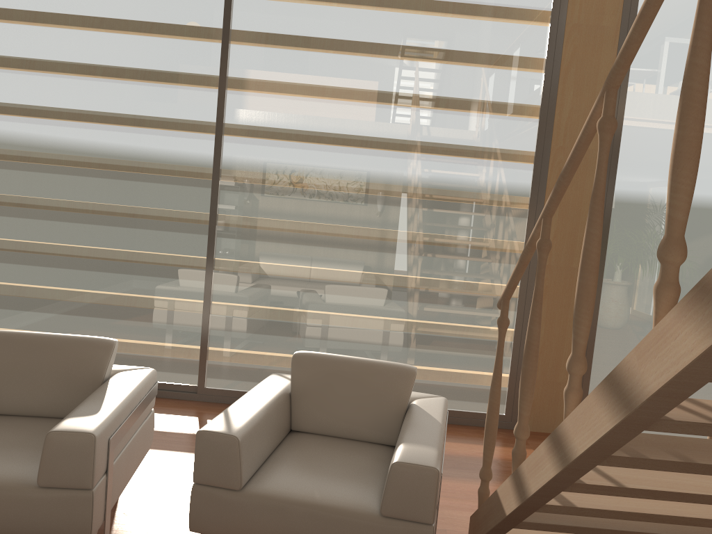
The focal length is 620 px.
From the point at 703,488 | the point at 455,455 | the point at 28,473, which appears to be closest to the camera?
the point at 703,488

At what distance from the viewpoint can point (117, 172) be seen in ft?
13.7

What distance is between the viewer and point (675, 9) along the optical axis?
13.3ft

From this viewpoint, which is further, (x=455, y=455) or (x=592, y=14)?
(x=592, y=14)

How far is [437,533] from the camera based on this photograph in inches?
110

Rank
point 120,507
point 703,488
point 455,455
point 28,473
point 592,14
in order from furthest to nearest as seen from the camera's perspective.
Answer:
point 592,14
point 455,455
point 120,507
point 28,473
point 703,488

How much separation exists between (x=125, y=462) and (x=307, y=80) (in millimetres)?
2646

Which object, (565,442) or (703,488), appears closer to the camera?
(565,442)

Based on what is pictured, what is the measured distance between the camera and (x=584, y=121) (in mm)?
4105

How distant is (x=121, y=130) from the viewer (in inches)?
163

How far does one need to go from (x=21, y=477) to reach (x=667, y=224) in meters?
2.17

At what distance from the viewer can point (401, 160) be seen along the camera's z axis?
413 cm

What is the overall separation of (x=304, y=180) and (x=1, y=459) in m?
2.49

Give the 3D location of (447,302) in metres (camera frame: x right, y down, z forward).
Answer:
(0.63, 0.25, 4.22)

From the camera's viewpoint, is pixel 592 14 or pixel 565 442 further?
pixel 592 14

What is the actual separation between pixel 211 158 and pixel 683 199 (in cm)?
343

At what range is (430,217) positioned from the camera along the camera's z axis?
4168 millimetres

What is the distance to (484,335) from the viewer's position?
4.24 metres

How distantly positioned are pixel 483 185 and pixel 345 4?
150 centimetres

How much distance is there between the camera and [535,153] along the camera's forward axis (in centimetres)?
413

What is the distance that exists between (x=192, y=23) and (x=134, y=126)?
0.78 meters

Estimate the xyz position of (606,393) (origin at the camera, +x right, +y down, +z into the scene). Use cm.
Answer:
(57, 29, 140)

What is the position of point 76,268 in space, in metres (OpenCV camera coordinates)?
(-1.92, 0.01, 4.23)
